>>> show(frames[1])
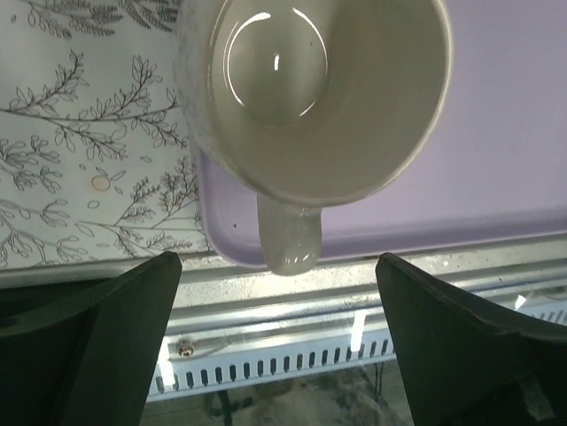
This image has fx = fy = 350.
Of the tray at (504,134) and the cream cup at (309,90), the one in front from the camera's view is the cream cup.
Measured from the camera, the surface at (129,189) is 7.5in away.
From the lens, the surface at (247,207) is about 8.2in away.
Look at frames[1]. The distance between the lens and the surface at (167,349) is 9.7in.
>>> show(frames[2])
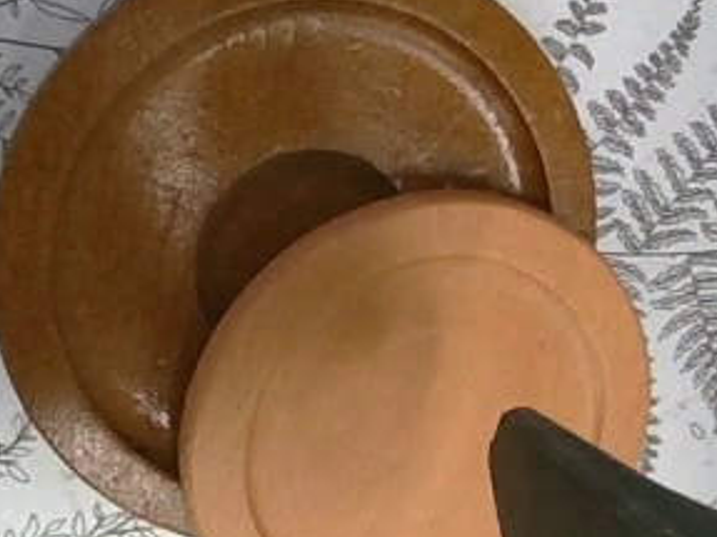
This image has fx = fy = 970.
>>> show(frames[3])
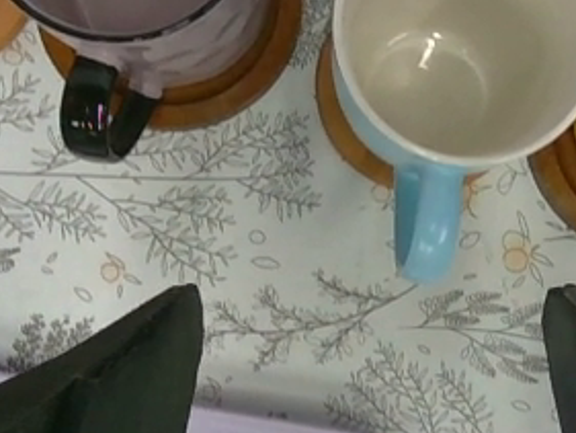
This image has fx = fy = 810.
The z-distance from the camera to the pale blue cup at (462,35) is 12.7in.
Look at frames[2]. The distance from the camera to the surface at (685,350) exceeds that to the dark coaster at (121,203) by 2.2in.
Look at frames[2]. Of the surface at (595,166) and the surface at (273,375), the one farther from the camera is the surface at (595,166).
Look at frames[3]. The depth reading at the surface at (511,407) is 13.0in.
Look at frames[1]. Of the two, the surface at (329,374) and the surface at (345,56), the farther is the surface at (329,374).
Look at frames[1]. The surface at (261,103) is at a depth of 6.9in.
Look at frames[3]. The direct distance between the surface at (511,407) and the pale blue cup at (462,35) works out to 6.1in.
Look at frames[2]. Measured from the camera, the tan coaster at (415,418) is 6.9in away.
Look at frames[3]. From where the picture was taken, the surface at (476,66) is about 12.9in away.
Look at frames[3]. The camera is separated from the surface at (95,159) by 10.8in.
